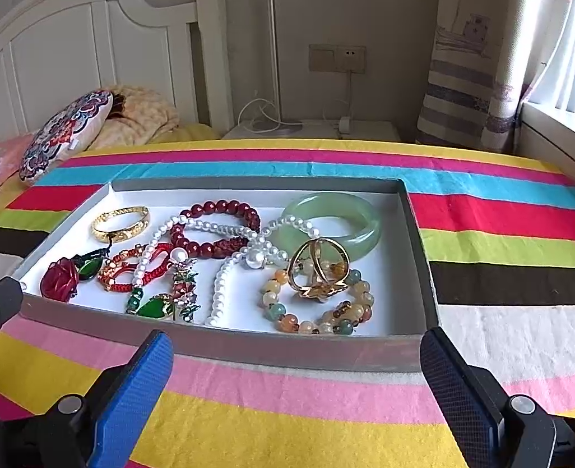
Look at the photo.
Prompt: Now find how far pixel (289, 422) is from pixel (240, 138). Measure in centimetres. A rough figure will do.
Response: Around 91 cm, point to point.

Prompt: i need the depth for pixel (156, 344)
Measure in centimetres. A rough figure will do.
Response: 10 cm.

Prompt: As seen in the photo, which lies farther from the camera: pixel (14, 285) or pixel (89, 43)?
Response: I think pixel (89, 43).

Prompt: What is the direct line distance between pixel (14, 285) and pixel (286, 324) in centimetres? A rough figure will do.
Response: Approximately 15 cm.

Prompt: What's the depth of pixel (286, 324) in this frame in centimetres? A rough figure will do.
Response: It's 19 cm away.

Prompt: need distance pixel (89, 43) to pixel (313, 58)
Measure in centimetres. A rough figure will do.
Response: 84 cm or so.

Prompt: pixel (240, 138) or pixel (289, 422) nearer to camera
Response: pixel (289, 422)

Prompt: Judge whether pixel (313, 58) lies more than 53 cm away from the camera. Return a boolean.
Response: True

